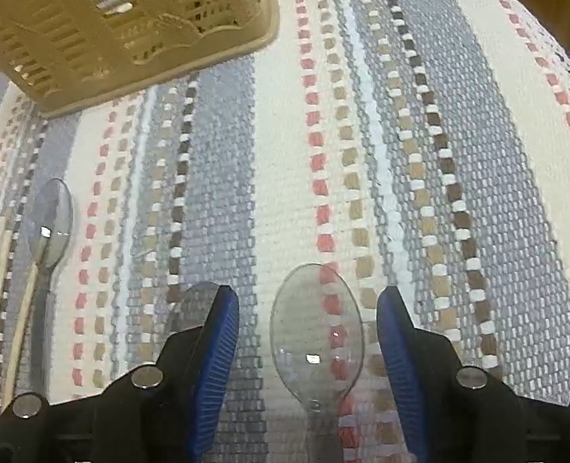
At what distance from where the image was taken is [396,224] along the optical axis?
0.528 ft

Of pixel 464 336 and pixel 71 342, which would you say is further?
pixel 71 342

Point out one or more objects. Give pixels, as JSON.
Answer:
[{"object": "clear spoon", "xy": [315, 340]}]

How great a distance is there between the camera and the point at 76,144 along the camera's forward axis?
0.236 m

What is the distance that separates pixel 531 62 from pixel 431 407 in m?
0.184

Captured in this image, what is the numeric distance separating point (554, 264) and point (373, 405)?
3.46 inches

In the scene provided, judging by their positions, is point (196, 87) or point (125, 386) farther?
point (196, 87)

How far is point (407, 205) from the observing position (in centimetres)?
16.3

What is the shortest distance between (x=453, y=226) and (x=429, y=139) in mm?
43

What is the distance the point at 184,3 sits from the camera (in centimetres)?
18.8

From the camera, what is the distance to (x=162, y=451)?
0.066m

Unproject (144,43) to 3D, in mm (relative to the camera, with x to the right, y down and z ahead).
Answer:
(-82, -105, 209)

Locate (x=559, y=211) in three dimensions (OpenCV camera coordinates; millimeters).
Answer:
(112, -6, 142)

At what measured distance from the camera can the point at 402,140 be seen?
6.87 inches

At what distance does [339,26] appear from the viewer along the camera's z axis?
0.213 metres

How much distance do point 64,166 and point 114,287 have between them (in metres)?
0.098

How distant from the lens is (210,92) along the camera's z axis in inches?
8.61

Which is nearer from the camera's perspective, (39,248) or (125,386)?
(125,386)
